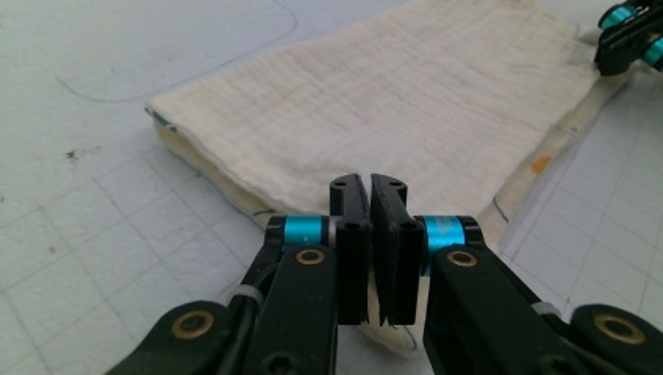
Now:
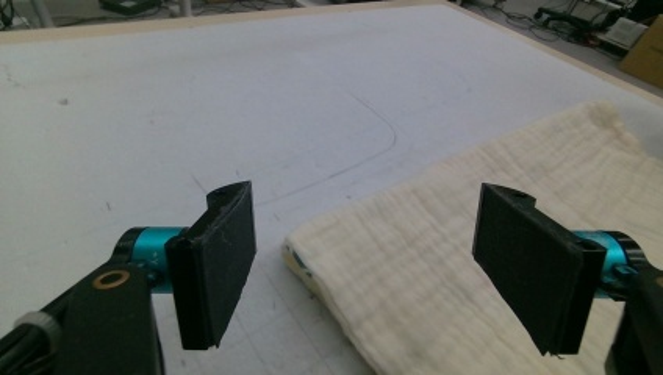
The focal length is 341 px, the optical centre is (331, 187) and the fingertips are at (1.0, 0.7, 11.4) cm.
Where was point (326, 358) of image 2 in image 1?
[212, 226]
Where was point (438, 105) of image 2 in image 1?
out of view
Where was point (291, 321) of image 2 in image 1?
[175, 198]
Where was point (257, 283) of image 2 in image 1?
[136, 170]
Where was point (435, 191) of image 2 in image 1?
[312, 51]
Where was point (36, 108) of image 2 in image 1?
out of view
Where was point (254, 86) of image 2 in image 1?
out of view
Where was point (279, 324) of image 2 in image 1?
[161, 203]
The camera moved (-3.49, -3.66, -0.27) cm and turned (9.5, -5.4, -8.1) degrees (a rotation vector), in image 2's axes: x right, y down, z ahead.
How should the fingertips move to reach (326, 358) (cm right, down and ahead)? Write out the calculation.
Match in image 1: (212, 226)
Lens distortion: small
Corrected for the turn = (212, 226) rotated by (-9.5, 5.4, 8.1) degrees = (236, 268)
Shift in x = 236 - 326 = -90 px
Pixels from centre = 236 - 331 = -95 px
Depth = (focal length * move right - pixels from centre * move ahead) / shift = (341 * (-3.49) - (-95) * (-0.27)) / (-90) = (-1190.09 - 25.65) / (-90) = -1215.74 / (-90) = 13.5 cm
Right of the camera = (x - centre x) * depth / focal length = (326 - 331) * 13.5 / 341 = -0.2 cm
Down from the camera = (y - centre y) * depth / focal length = (358 - 187) * 13.5 / 341 = 6.8 cm
Offset = (right, down, depth) - fingertips = (-0.2, 6.8, 13.5) - (1.0, 0.7, 11.4) = (-1.2, 6.1, 2.1) cm
Would the fingertips close on that exact spot? no
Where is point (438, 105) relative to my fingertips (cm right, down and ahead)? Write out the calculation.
Match in image 1: out of view, so can't triangulate
Depth: about 29.3 cm
Right of the camera = (x - centre x) * depth / focal length = (438 - 331) * 29.3 / 341 = 9.2 cm
Down from the camera = (y - centre y) * depth / focal length = (105 - 187) * 29.3 / 341 = -7.0 cm
Offset = (right, down, depth) - fingertips = (9.2, -7.0, 29.3) - (1.0, 0.7, 11.4) = (8.2, -7.7, 17.9) cm
Would the fingertips close on that exact spot? no
